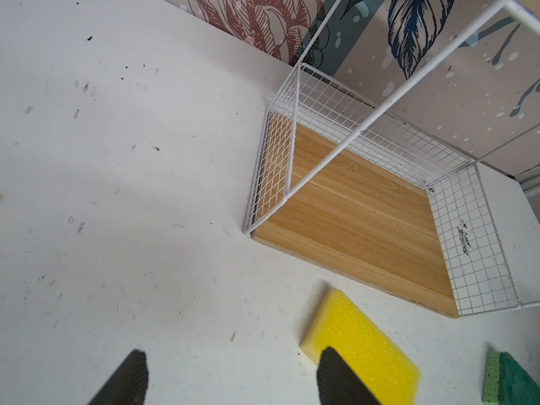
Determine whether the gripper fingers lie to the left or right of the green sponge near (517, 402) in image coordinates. Left.
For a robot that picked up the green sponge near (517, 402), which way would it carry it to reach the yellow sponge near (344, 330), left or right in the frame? Left.
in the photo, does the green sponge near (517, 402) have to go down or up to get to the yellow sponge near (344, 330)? Up.
